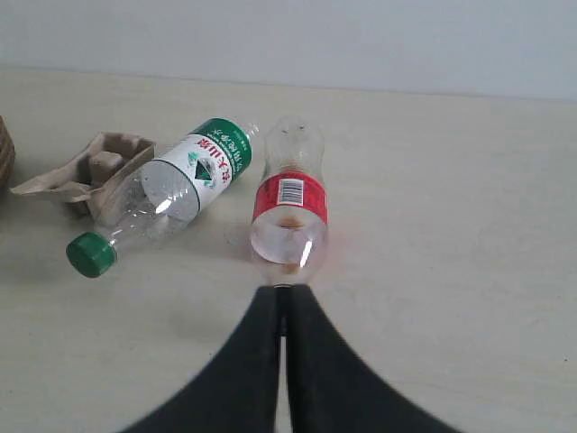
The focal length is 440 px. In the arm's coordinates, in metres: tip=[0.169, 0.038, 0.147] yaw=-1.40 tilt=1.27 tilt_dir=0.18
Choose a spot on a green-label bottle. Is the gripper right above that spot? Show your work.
Green-label bottle: pixel (180, 194)
Where the gripper would land: below the image
Offset right in the image ≈ -0.087 m
Offset up in the image ≈ 0.219 m
Image right, in the arm's axes = (cos(yaw), sin(yaw)) = (cos(-1.40), sin(-1.40)) = (0.170, -0.985)
Image up, in the arm's axes = (-sin(yaw), cos(yaw)) = (0.985, 0.170)
Move = offset right × image right + offset up × image up = -0.087 × (0.170, -0.985) + 0.219 × (0.985, 0.170) = (0.201, 0.123) m
Goal = tip + move = (0.169, 0.038) + (0.201, 0.123) = (0.370, 0.161) m
Length of the move = √(0.201² + 0.123²) = 0.236 m
Lined up (within 0.02 m)? 0.236 ≥ 0.02, so no
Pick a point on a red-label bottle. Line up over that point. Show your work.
Red-label bottle: pixel (288, 203)
Where the gripper would land: below the image
Offset right in the image ≈ 0.003 m
Offset up in the image ≈ 0.185 m
Image right, in the arm's axes = (cos(yaw), sin(yaw)) = (cos(-1.40), sin(-1.40)) = (0.170, -0.985)
Image up, in the arm's axes = (-sin(yaw), cos(yaw)) = (0.985, 0.170)
Move = offset right × image right + offset up × image up = 0.003 × (0.170, -0.985) + 0.185 × (0.985, 0.170) = (0.183, 0.028) m
Goal = tip + move = (0.169, 0.038) + (0.183, 0.028) = (0.352, 0.066) m
Length of the move = √(0.183² + 0.028²) = 0.185 m
Lined up before moving (within 0.02 m)? 0.185 ≥ 0.02, so no
